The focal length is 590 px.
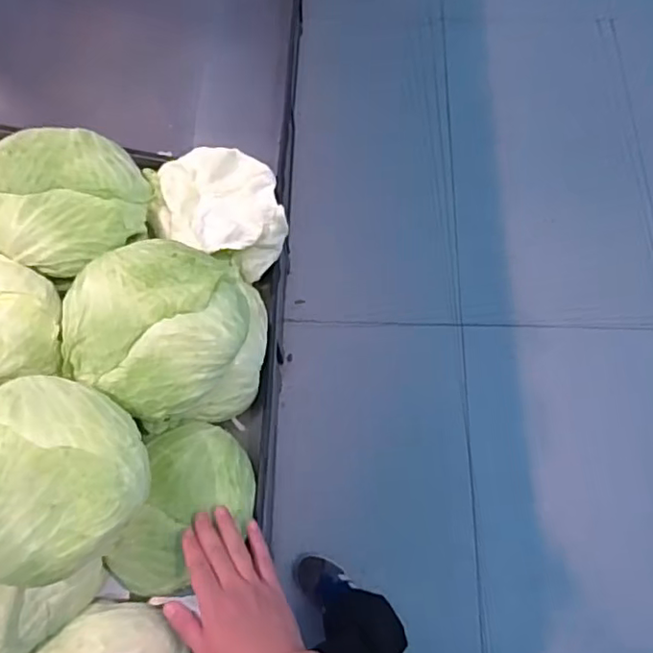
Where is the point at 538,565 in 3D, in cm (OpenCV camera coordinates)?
(53.9, 60.7, 151.1)

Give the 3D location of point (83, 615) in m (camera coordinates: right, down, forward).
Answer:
(-0.257, 0.305, 0.627)

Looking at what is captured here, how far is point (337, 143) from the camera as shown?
2.005 m

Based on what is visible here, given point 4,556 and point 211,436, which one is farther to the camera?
point 211,436

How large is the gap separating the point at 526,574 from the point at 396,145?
132.7 centimetres

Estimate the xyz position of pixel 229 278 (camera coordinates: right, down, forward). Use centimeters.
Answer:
(-10.9, -5.4, 67.3)

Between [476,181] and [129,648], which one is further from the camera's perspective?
[476,181]

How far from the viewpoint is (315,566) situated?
1370 millimetres

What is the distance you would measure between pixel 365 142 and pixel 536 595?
143.4 centimetres

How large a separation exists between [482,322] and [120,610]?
4.136 feet

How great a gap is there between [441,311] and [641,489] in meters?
0.685

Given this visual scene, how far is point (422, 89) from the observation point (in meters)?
1.951

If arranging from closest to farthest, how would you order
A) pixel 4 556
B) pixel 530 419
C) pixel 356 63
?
pixel 4 556 < pixel 530 419 < pixel 356 63

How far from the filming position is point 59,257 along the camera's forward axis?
2.250 feet

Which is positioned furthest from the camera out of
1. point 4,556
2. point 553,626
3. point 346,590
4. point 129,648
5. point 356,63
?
point 356,63

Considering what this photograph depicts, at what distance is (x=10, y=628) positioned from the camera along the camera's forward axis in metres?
0.578

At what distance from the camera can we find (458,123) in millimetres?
1873

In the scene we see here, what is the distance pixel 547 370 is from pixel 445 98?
3.069 feet

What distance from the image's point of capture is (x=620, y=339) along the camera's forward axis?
1.550 meters

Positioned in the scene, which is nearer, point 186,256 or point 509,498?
point 186,256

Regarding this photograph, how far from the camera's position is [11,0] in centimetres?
98.4

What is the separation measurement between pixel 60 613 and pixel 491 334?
1301mm

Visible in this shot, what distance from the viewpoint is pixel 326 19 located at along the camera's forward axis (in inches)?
78.80
